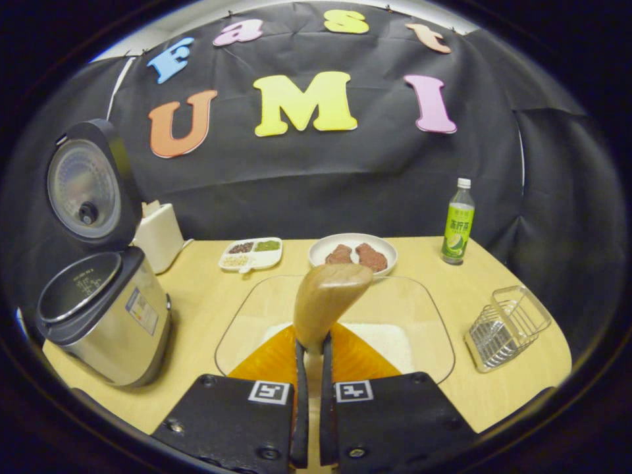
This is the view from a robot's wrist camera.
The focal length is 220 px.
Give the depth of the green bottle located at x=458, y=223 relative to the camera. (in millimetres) Around 403 millimetres.
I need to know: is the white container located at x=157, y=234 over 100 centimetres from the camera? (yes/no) No
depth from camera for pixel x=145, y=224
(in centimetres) Around 39.2 centimetres.
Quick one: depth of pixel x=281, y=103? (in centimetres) About 60.4 centimetres.
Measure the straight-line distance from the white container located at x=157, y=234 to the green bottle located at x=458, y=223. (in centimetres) About 74.2 centimetres apart.
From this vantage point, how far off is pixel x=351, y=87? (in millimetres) Approximately 578 millimetres.
